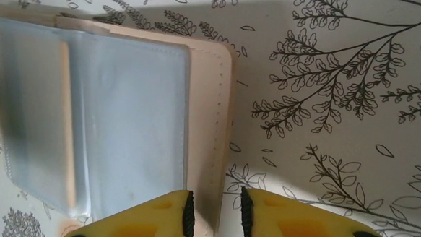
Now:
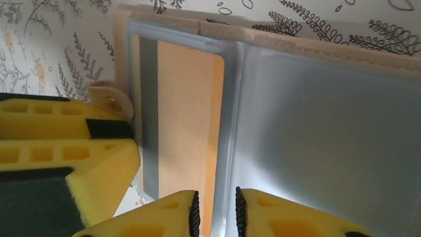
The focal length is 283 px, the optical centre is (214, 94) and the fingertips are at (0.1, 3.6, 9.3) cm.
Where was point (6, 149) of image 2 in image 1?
out of view
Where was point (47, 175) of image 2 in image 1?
out of view
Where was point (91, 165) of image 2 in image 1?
out of view
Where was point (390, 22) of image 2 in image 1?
[176, 12]
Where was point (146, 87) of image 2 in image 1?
[13, 80]
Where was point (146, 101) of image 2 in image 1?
[13, 93]
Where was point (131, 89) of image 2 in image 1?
out of view
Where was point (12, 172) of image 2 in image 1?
out of view
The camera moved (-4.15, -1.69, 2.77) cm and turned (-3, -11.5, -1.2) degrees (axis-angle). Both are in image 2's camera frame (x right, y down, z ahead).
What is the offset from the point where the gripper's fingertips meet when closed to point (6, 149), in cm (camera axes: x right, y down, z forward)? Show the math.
In image 1: out of view, so can't triangulate
Depth ≈ 10.1 cm
Right of the camera = (x − centre x) × depth ÷ focal length = (6 − 214) × 10.1 ÷ 283 = -7.4 cm
Down from the camera = (y − centre y) × depth ÷ focal length = (149 − 94) × 10.1 ÷ 283 = 2.0 cm
Offset = (right, down, depth) − fingertips = (-7.4, 2.0, 10.1) − (0.1, 3.6, 9.3) = (-7.5, -1.6, 0.8) cm
Between the fingers? no
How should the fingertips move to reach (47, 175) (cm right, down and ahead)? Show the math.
In image 1: out of view, so can't triangulate
Depth ≈ 9.4 cm
Right of the camera = (x − centre x) × depth ÷ focal length = (47 − 214) × 9.4 ÷ 283 = -5.5 cm
Down from the camera = (y − centre y) × depth ÷ focal length = (175 − 94) × 9.4 ÷ 283 = 2.7 cm
Offset = (right, down, depth) − fingertips = (-5.5, 2.7, 9.4) − (0.1, 3.6, 9.3) = (-5.6, -0.9, 0.1) cm
Between the fingers? no
